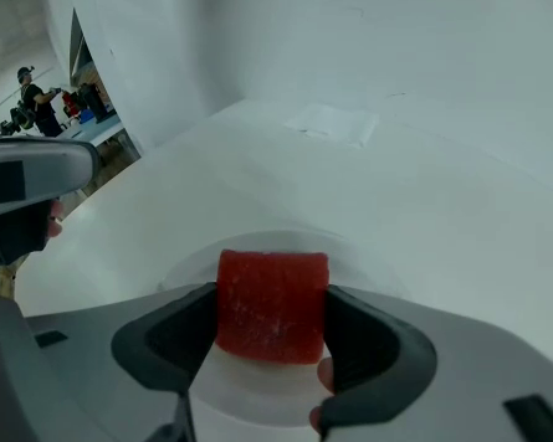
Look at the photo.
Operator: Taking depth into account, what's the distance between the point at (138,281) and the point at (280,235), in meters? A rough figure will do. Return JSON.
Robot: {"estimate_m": 0.15}
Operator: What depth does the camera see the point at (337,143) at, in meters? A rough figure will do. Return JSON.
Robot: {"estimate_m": 0.24}
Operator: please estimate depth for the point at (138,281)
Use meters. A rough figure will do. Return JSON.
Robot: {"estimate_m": 0.16}
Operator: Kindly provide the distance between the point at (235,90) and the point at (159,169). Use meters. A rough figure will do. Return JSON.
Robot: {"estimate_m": 0.29}
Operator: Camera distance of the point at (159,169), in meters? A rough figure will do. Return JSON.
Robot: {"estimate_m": 0.26}
